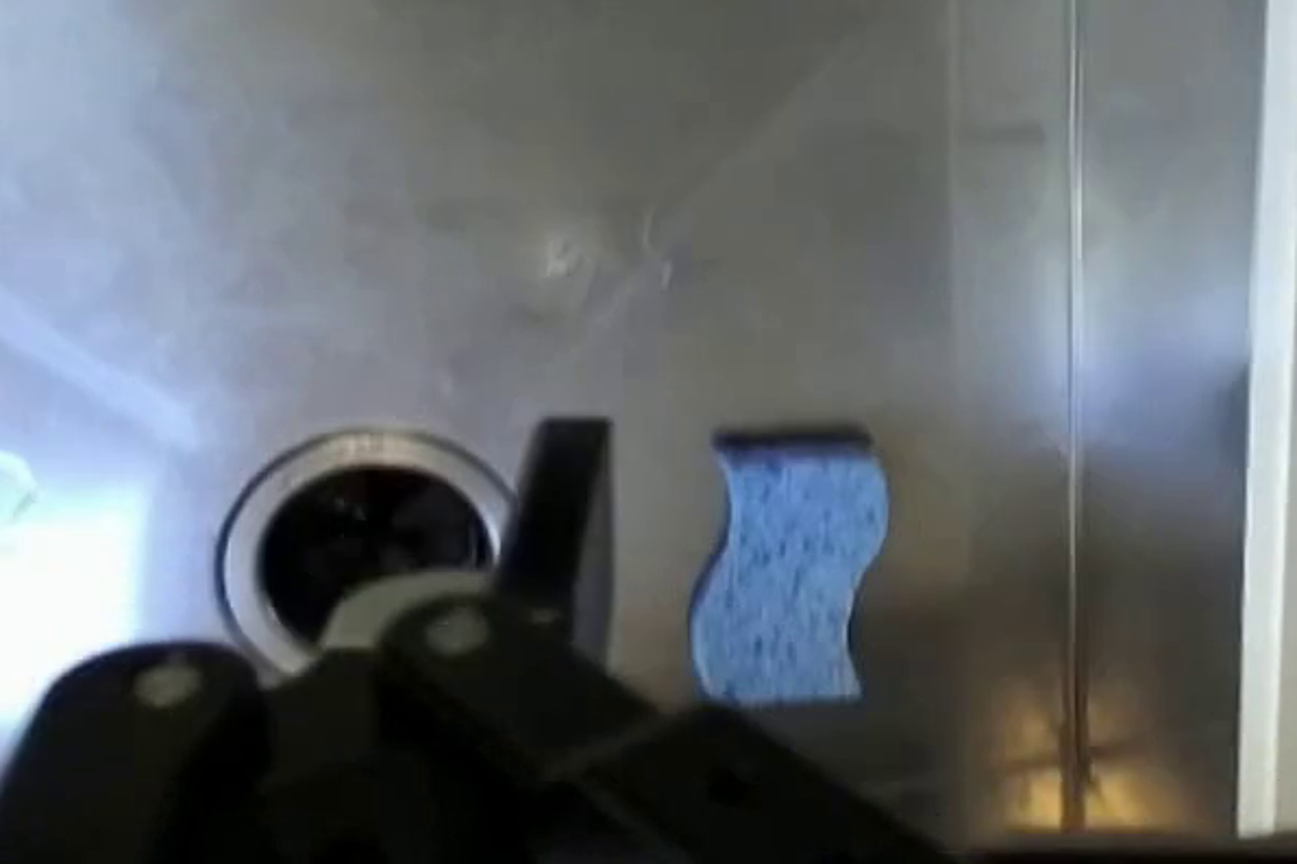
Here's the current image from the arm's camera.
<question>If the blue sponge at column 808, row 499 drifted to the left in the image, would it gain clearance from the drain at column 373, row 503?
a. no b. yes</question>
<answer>a</answer>
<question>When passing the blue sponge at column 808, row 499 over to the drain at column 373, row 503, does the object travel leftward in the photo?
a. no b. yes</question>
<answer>b</answer>
